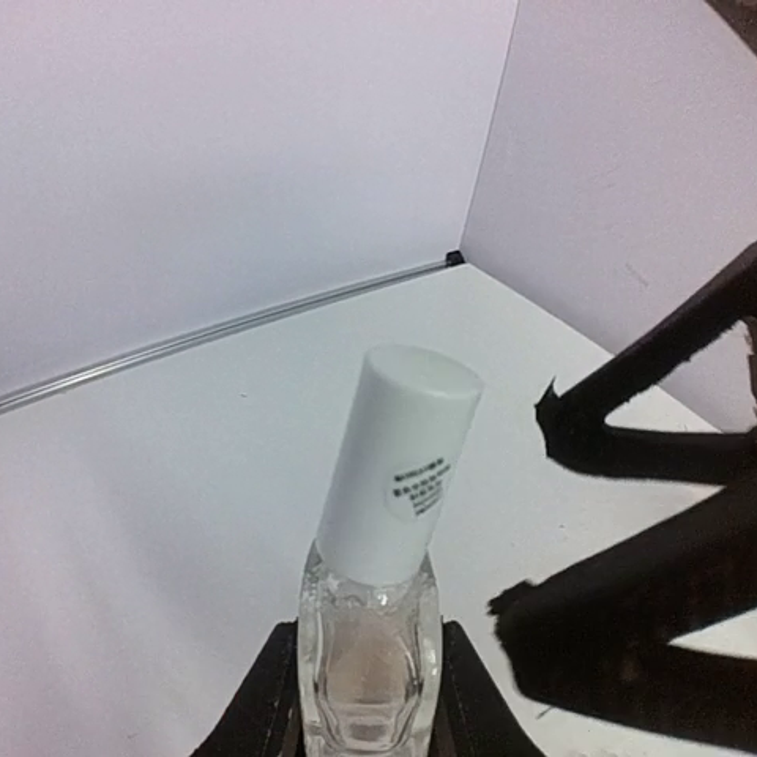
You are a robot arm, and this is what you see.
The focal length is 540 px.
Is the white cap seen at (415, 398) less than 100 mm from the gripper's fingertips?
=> yes
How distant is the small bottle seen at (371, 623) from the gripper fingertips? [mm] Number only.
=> 27
